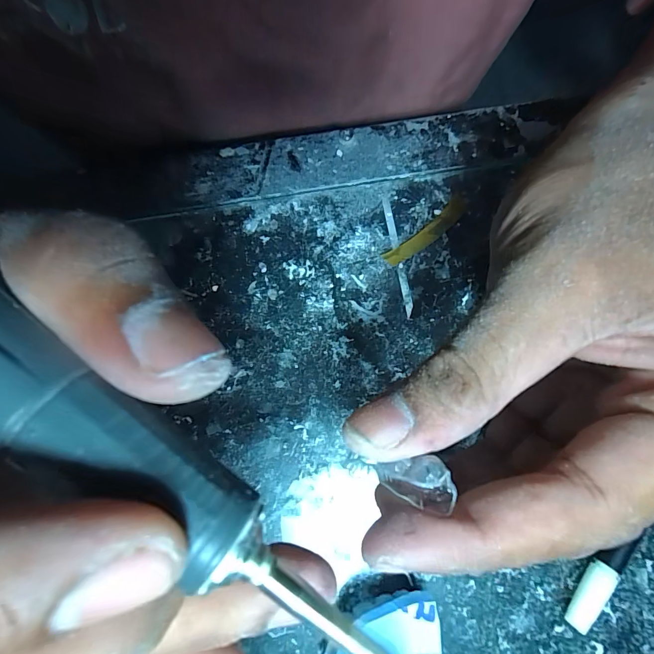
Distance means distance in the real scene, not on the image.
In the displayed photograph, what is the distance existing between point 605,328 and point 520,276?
22mm

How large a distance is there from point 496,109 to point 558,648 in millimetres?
242

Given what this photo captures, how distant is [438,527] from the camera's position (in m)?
0.08

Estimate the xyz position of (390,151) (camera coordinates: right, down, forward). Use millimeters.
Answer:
(33, -90, 190)

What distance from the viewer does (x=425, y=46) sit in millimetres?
202

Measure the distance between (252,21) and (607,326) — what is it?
0.639ft

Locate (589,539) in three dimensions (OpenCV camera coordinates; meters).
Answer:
(0.051, 0.042, 0.072)

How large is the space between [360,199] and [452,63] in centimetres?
11.5

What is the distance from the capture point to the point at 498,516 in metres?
0.08

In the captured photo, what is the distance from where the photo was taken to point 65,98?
19.8cm

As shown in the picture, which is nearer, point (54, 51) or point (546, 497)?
point (546, 497)

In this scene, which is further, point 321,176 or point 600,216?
point 321,176

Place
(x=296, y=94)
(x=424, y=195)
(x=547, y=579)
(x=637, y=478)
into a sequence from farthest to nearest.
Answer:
(x=296, y=94) > (x=424, y=195) > (x=547, y=579) > (x=637, y=478)

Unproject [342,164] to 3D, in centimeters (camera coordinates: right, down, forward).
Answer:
(0.8, -8.3, 18.8)

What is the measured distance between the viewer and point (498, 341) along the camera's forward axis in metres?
0.09

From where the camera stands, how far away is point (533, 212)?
97 mm

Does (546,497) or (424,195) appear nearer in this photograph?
(546,497)

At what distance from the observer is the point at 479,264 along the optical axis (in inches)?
6.81

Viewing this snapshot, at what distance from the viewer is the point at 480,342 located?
0.09 metres

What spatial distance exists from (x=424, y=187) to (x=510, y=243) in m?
0.10

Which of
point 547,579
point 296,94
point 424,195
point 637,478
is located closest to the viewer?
point 637,478

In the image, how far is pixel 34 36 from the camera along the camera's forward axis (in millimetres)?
178

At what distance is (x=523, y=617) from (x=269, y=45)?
27.6 centimetres
